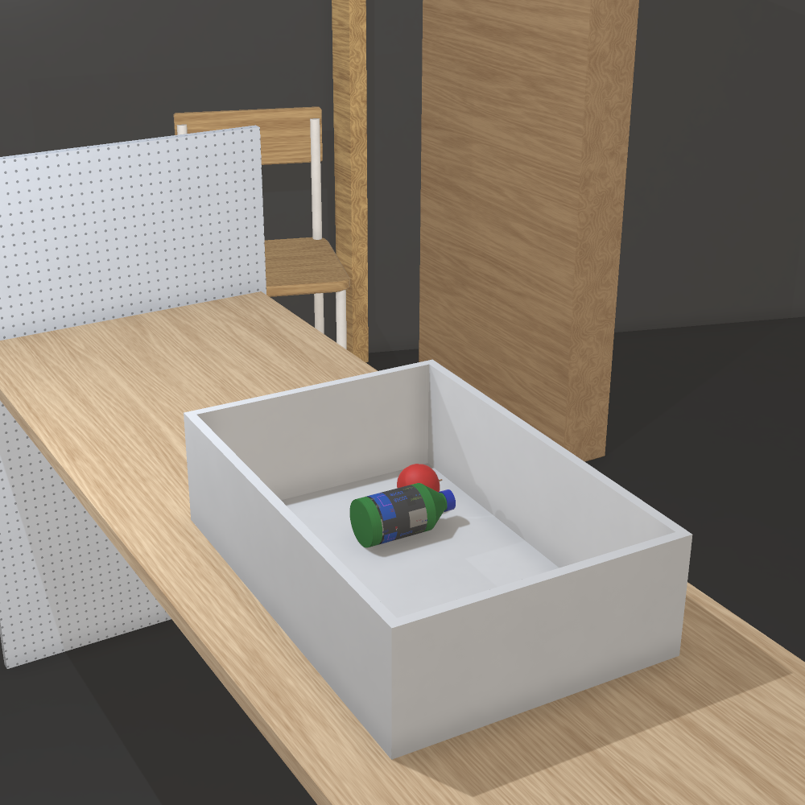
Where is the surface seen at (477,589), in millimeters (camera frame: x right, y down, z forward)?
(99, 246, 1766)

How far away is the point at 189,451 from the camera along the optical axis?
1877mm

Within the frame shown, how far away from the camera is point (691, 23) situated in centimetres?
420.5

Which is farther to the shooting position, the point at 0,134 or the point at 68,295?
the point at 0,134

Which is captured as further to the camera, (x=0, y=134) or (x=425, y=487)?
(x=0, y=134)

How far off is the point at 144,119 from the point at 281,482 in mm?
2265

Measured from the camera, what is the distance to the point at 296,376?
2410 millimetres

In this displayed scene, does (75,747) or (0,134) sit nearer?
(75,747)

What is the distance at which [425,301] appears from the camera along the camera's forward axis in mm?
4116

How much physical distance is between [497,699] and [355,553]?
15.77 inches

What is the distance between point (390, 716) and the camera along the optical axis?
56.65 inches

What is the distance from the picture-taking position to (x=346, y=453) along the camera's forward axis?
6.604ft

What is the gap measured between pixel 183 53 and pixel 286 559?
103.01 inches

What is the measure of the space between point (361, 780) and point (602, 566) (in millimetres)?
355

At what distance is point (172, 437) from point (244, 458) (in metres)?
0.295

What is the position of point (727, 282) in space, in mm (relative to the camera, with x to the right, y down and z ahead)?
(1113, -410, 4613)

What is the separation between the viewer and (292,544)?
159.5 cm

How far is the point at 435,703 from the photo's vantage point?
4.798ft

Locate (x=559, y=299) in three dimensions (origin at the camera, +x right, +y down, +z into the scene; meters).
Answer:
(0.409, -0.270, 3.514)

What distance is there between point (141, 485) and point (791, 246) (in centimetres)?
317.5

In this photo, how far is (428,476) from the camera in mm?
1935

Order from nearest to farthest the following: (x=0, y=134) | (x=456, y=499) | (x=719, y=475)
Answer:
(x=456, y=499)
(x=719, y=475)
(x=0, y=134)

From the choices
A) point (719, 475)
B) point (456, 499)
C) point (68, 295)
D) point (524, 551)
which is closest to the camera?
point (524, 551)
